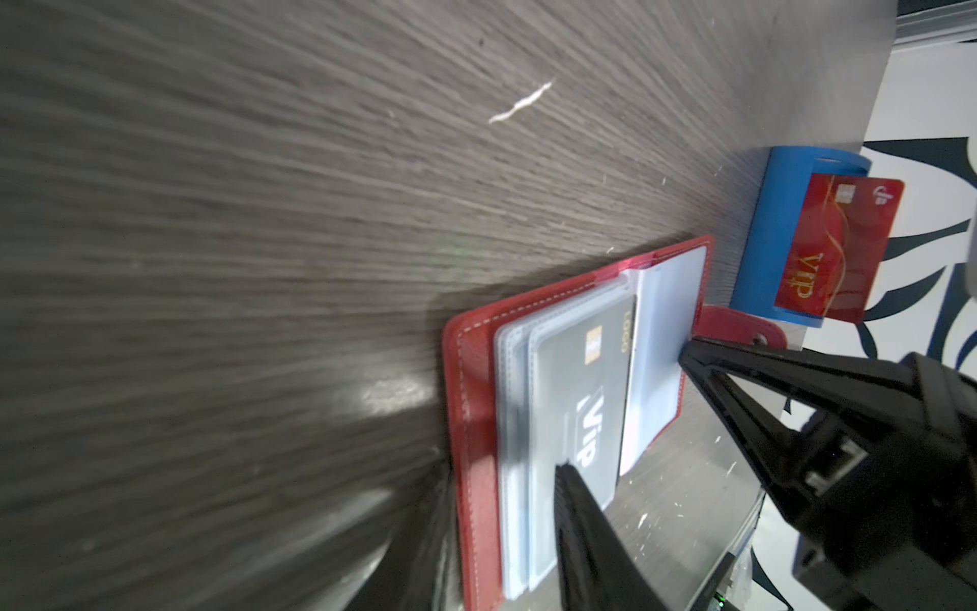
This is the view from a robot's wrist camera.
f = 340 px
* **the blue stand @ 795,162 left-right relation to gripper:** right
* **gripper tip distance to the red cover @ 466,340 (millimetres):** 43
* **the red credit card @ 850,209 left or right of hand:** right
